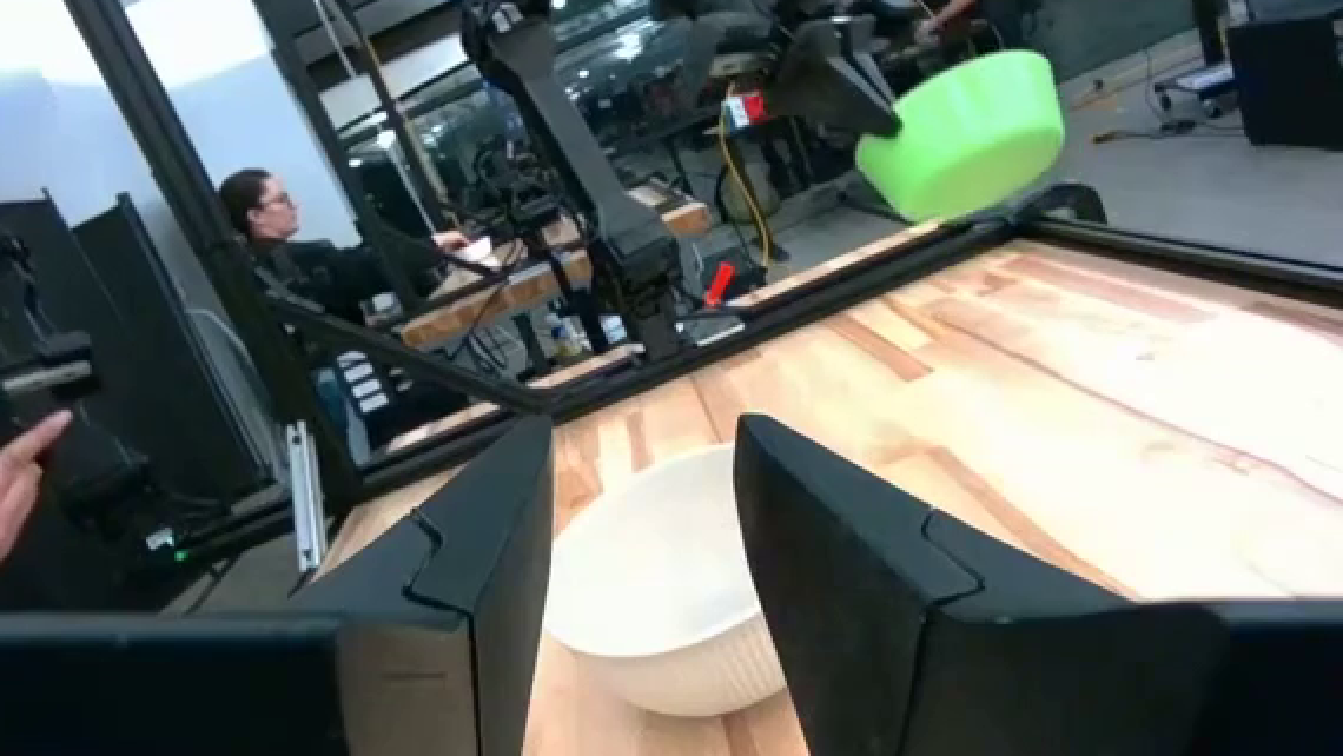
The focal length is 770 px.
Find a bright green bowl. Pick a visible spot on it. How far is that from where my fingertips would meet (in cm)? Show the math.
Where the fingertips would meet: pixel (662, 462), depth ≈ 10.9 cm
Bright green bowl: pixel (974, 147), depth ≈ 41.5 cm
Forward = object depth - fingertip depth = 41.5 - 10.9 = 30.6 cm
Right of the fingertips ≈ 19.9 cm
Down from the fingertips ≈ -11.8 cm
Distance = √(forward² + right² + down²) = √(30.6² + 19.9² + (-11.8)²) = 38.4 cm
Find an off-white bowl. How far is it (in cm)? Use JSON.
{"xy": [653, 611], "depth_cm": 40.2}
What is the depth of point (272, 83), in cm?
334.4
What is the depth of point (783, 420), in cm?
59.3
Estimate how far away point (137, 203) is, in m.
3.076
